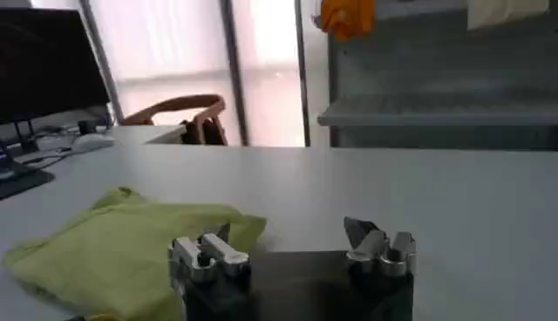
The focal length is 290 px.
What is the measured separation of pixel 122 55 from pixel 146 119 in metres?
0.736

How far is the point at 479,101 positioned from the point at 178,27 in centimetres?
181.0

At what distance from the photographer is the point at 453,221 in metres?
0.328

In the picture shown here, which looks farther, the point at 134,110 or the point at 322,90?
the point at 134,110

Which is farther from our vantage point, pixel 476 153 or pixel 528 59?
pixel 528 59

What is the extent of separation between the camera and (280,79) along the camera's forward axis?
1762 mm

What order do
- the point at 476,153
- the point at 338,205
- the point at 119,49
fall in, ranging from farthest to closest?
the point at 119,49, the point at 476,153, the point at 338,205

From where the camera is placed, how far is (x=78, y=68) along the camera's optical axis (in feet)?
3.293

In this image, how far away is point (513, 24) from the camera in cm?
109.9

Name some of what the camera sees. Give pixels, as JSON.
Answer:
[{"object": "T-shirt", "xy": [122, 249]}]

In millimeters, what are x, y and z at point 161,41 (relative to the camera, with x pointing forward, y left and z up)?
(2016, 848, 875)

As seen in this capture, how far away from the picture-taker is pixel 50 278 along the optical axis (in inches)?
10.55

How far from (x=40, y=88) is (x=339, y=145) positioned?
1.234 m

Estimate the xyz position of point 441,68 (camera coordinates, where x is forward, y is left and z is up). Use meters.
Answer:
(1.242, -0.690, 0.422)

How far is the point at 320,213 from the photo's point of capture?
377 millimetres

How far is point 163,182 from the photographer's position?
533 mm

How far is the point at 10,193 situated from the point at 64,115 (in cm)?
60.8

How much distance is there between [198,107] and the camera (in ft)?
6.505
